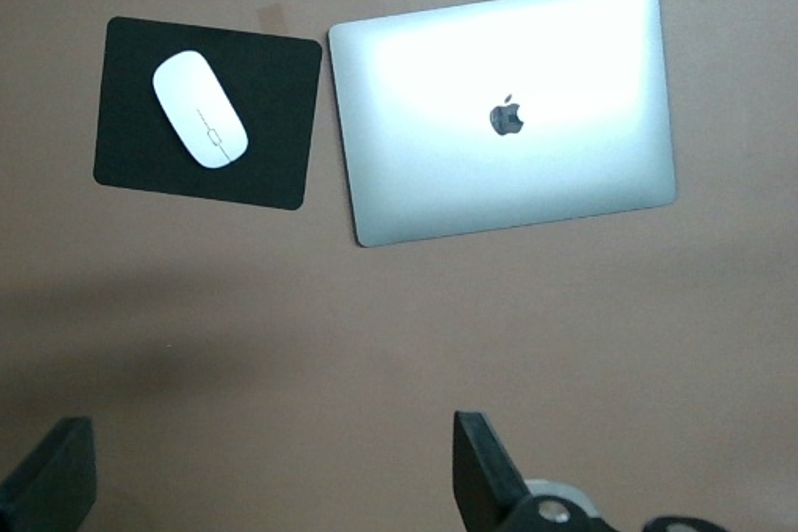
**Question:** how much up/down does the arm need to go, in the gripper frame, to face the white mouse straight on
**Answer:** Up by 11.6 cm

**Question:** Is the white mouse on the gripper's right or left side?
**Answer:** Left

**Question:** I want to know how far the white mouse is from the camera.
**Answer:** ~55.6 cm

